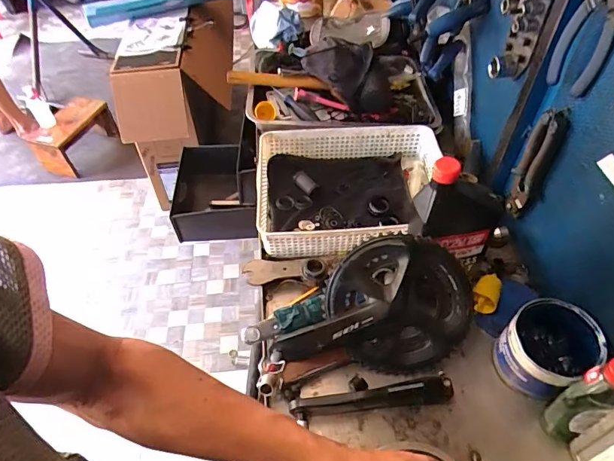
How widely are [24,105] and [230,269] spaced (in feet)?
5.203

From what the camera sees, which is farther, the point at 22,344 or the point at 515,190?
the point at 515,190

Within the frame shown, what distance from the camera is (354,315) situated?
55.8cm

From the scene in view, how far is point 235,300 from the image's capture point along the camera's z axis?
1.638 m

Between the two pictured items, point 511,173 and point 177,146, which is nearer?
point 511,173

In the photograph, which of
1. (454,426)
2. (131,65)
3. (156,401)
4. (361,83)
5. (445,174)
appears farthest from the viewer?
(131,65)

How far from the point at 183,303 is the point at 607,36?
1.548 meters

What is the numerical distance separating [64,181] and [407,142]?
188.6 centimetres

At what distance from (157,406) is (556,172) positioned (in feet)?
1.858

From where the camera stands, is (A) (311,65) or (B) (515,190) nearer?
(B) (515,190)

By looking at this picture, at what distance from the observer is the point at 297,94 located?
86.5cm

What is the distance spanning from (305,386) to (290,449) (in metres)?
0.221

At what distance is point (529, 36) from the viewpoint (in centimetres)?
59.4

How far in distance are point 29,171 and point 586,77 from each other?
247.7 centimetres

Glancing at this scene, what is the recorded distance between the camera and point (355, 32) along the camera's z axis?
1007mm

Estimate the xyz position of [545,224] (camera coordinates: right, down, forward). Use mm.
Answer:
(359, -9, 639)

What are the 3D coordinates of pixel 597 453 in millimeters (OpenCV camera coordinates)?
(317, 243, 466)

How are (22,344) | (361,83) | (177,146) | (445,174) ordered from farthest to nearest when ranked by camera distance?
(177,146) → (361,83) → (445,174) → (22,344)

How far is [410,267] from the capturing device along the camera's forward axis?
0.563 metres

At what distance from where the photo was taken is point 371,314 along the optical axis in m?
0.553

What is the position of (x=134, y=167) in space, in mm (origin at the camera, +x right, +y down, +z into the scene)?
(-943, -343, 2290)

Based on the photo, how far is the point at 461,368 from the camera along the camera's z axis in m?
0.614

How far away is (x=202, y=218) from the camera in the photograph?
1.199 metres
